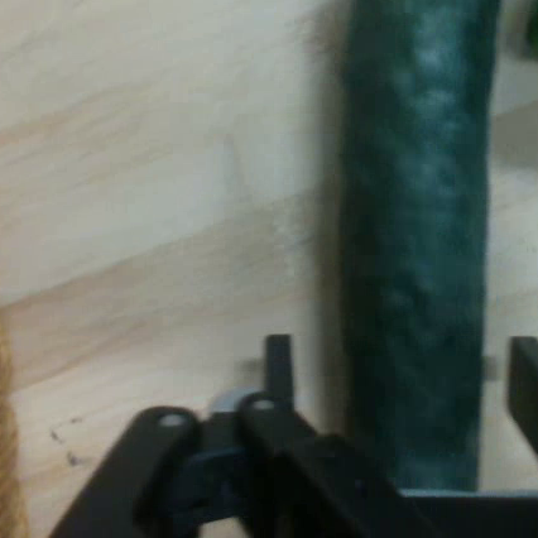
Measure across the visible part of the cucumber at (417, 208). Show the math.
True size: about 3.6 cm
Endpoints: (340, 205), (487, 211)
Size in pixels = sqrt((487 - 340)^2 + (211 - 205)^2) = 147 px
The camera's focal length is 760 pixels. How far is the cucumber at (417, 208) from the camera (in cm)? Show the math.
Depth = focal length * true size / size in pixels = 760 * 3.6 / 147 = 18.6 cm
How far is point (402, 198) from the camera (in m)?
0.18
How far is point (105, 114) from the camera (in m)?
0.22
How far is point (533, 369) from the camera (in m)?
0.16
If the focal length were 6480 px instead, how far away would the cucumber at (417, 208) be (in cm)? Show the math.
Depth = focal length * true size / size in pixels = 6480 * 3.6 / 147 = 158.7 cm
